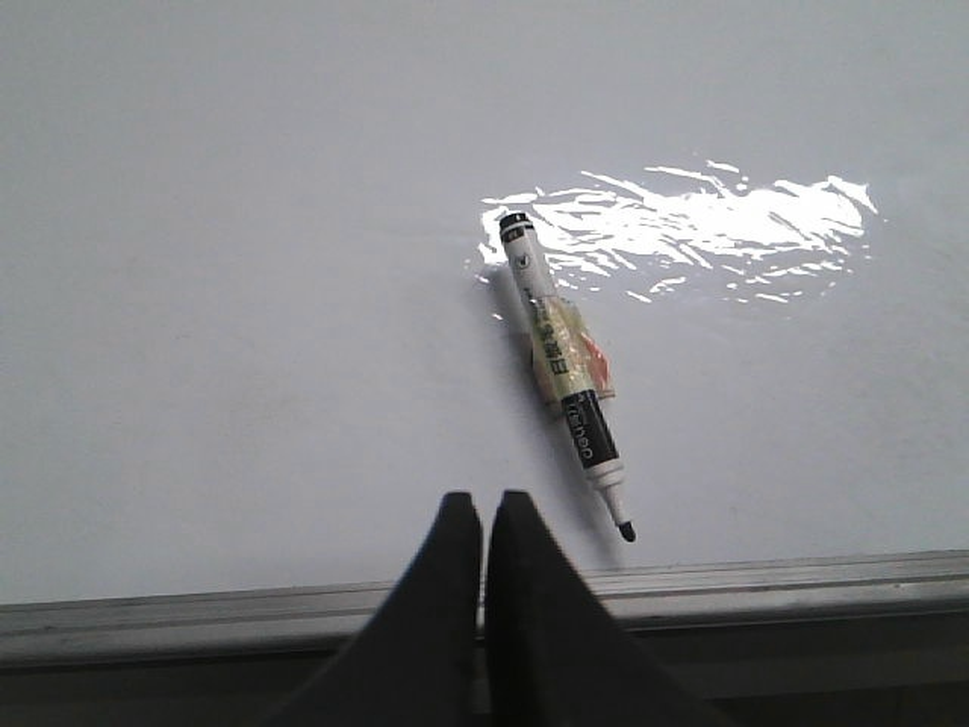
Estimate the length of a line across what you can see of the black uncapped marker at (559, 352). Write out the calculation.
Physical size ≈ 13.6 cm
Edge pixels: (504, 216), (635, 537)
Size in pixels = √((635 − 504)² + (537 − 216)²) = 347 px
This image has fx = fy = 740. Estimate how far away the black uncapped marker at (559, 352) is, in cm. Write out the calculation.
Distance = focal length × physical size / size in pixels = 740 × 13.6 / 347 = 29.0 cm
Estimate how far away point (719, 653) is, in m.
0.292
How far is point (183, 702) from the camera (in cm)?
27.6
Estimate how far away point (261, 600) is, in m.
0.276
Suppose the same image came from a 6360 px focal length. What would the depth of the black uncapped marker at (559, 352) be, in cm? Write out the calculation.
Distance = focal length × physical size / size in pixels = 6360 × 13.6 / 347 = 249.3 cm
